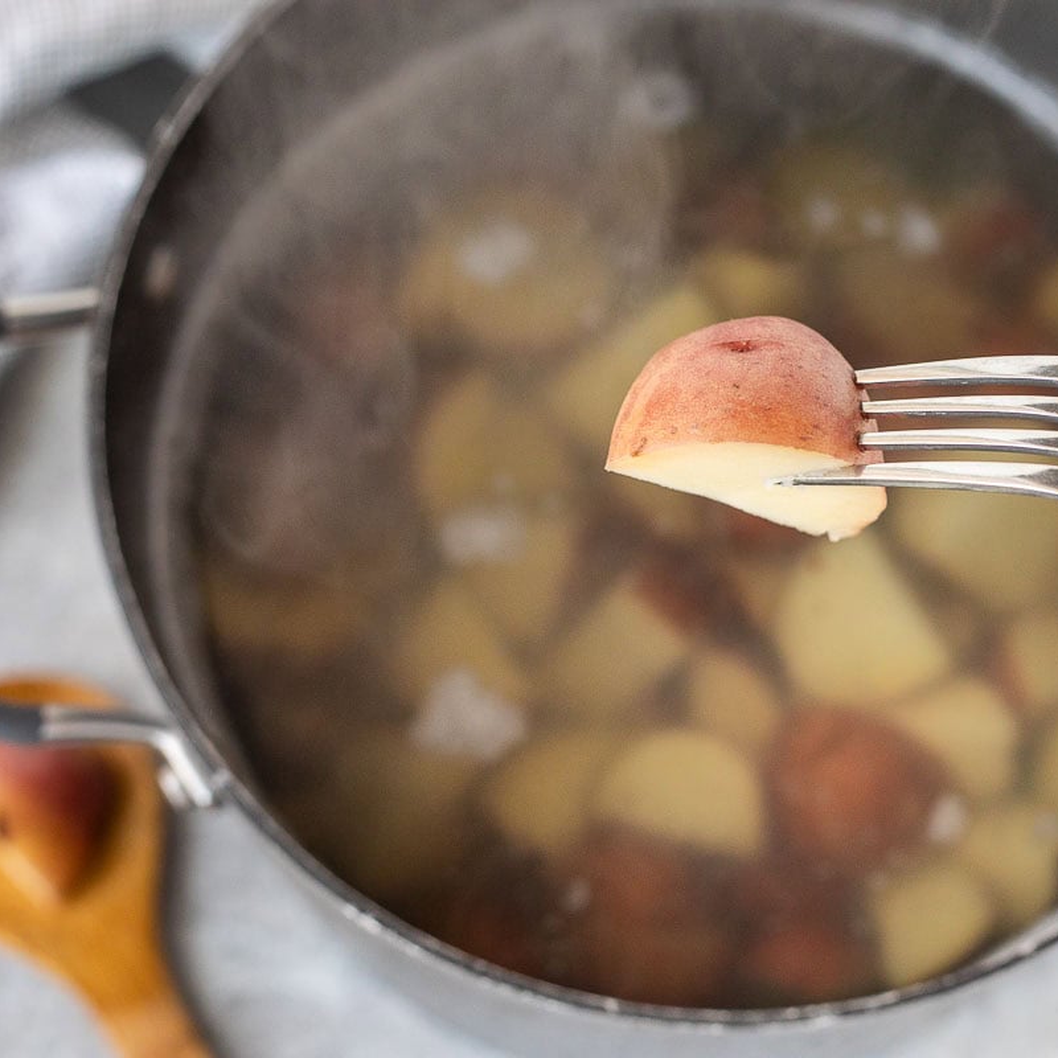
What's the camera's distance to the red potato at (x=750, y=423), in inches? about 13.9 in
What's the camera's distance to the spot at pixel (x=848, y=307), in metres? about 0.490 m
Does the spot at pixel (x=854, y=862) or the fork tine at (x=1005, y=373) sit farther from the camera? the spot at pixel (x=854, y=862)
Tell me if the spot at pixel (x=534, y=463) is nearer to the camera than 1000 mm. yes
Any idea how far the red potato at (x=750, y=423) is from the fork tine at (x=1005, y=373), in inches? about 1.7 in
